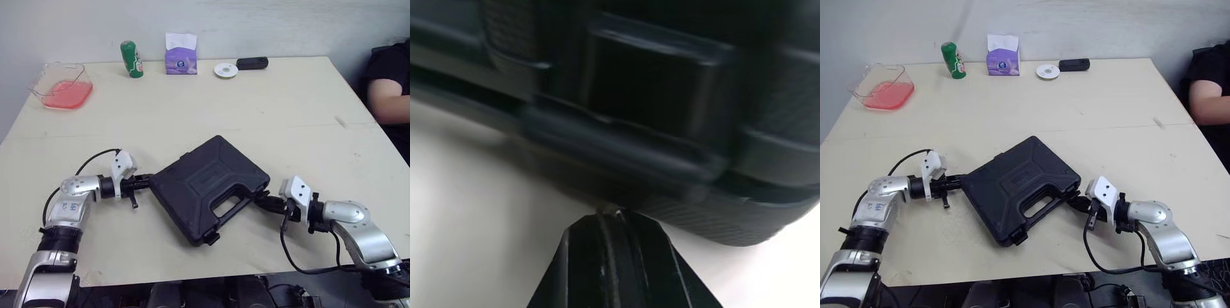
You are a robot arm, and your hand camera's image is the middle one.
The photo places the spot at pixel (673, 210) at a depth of 8.0 centimeters.
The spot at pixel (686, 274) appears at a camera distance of 6.4 centimeters.
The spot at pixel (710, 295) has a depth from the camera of 6.2 centimeters.
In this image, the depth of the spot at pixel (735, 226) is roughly 8.1 centimeters.
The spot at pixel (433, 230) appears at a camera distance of 9.2 centimeters.
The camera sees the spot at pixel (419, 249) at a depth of 9.0 centimeters.
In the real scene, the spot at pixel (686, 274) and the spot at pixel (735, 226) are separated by 2.3 centimeters, point to point.
